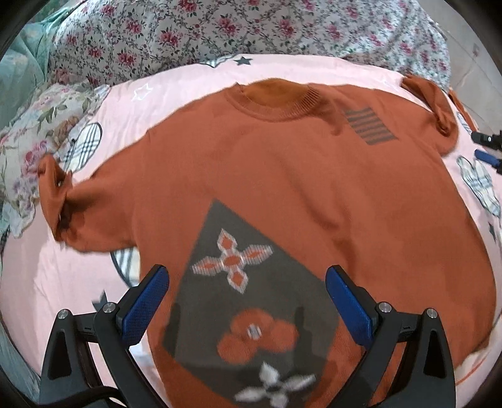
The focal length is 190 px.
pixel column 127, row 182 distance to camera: 21.2 cm.
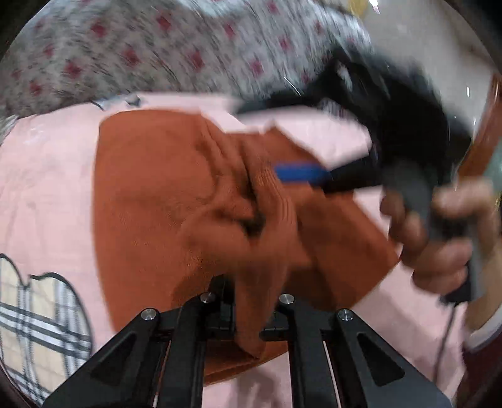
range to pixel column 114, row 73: 26.7 cm.
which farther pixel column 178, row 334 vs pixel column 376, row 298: Pixel column 376, row 298.
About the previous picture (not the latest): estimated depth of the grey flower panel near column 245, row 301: 15.1 cm.
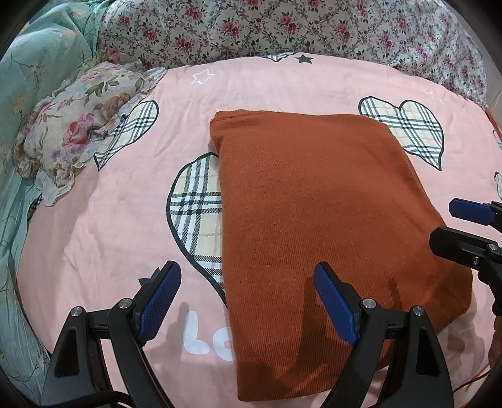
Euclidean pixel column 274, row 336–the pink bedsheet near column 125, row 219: 22.5 cm.
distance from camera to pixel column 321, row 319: 11.3 cm.
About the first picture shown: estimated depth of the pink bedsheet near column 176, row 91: 32.8 cm.
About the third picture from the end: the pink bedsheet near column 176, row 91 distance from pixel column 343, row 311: 43.5 cm.
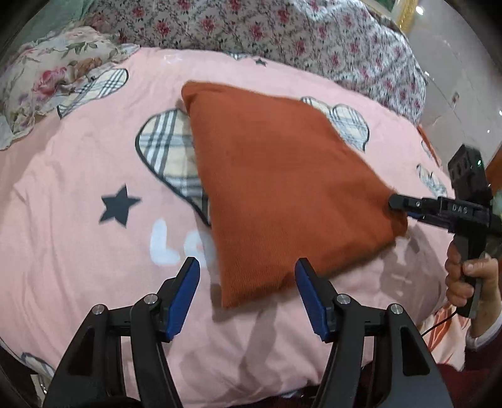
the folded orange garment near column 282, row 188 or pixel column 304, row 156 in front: The folded orange garment near column 282, row 188.
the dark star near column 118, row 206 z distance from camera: 15.6 cm.
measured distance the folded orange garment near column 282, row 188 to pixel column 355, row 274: 12.6 cm.
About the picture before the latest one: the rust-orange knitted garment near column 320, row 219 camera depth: 15.0 cm.
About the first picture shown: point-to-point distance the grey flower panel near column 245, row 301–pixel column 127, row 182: 20.0 cm.
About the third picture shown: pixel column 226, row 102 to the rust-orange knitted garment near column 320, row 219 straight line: 28.0 cm.
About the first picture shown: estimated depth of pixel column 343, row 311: 8.1 cm.
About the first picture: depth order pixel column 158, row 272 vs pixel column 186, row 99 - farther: Pixel column 186, row 99.
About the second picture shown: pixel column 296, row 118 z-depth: 34.1 cm.
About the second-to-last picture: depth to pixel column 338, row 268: 13.1 cm.
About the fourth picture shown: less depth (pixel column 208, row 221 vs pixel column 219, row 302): Pixel column 219, row 302.
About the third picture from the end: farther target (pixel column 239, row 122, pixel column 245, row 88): Pixel column 245, row 88.
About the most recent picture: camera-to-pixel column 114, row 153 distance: 19.0 cm.
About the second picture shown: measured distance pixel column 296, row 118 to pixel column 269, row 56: 18.7 cm.
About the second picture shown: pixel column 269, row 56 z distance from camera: 34.5 cm.
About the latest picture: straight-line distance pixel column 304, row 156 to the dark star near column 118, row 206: 20.8 cm.
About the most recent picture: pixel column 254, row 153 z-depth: 19.0 cm.
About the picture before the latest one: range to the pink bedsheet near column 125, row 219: 22.1 cm.
